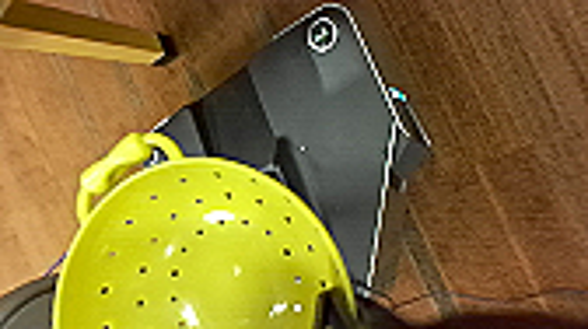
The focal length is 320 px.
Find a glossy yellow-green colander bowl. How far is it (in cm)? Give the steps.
Pixel: (194, 257)
Edges: (78, 231), (327, 231)
Size in the image = 327 − 78 = 249 px
Real size ≈ 11.0 cm
Depth = focal length × real size ÷ size in the image = 320 × 11.0 ÷ 249 = 14.1 cm
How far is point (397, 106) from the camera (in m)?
0.529
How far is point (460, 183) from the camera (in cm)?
75.4
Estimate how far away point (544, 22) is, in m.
0.635
